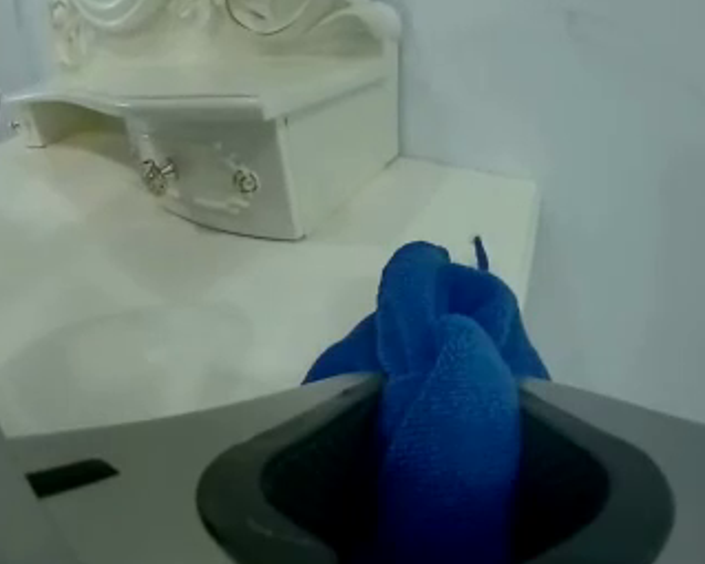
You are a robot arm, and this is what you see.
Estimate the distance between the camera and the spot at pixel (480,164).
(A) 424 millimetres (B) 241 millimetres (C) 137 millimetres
B
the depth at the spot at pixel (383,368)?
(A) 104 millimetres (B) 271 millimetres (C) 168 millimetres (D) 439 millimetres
A
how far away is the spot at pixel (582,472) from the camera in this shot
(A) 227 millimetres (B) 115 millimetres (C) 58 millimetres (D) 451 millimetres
C
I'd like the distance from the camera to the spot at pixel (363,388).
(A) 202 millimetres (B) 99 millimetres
B
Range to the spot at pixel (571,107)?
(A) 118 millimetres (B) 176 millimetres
B
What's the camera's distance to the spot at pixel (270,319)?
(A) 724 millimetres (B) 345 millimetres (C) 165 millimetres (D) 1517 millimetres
C
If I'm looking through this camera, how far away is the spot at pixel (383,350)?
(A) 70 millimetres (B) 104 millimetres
B
